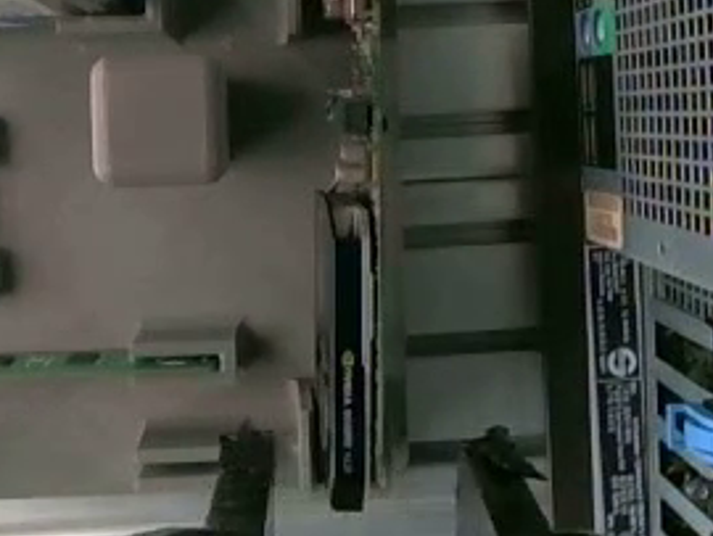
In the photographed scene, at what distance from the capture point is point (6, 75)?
35.4 centimetres

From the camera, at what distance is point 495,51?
0.372 metres

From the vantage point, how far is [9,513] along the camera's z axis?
15.09 inches

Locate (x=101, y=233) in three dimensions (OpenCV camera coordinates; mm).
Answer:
(-90, -12, 366)

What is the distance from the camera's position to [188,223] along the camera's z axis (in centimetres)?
36.9

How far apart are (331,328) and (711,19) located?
13.2 cm

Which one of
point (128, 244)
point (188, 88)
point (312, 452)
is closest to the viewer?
point (188, 88)

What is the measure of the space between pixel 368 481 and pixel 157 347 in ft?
0.291

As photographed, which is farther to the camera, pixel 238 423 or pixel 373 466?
pixel 238 423

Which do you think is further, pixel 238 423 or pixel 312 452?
pixel 238 423

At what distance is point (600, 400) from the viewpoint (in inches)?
14.67

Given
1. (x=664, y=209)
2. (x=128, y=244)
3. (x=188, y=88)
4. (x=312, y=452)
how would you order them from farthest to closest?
1. (x=128, y=244)
2. (x=312, y=452)
3. (x=664, y=209)
4. (x=188, y=88)

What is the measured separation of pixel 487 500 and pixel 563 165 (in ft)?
0.803

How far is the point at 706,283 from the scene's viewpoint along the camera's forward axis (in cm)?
26.3

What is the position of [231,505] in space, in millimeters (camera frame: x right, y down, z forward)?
(-15, 28, 129)

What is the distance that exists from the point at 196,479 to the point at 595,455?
0.455 feet

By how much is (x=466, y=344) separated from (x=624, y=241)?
0.083m

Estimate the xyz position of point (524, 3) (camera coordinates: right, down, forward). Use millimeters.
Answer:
(60, -95, 370)

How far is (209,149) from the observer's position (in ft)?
0.744

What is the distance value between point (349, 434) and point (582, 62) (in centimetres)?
14.8

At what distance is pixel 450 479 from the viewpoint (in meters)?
0.392

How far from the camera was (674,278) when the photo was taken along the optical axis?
0.997 feet

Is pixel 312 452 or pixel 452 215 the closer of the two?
pixel 312 452
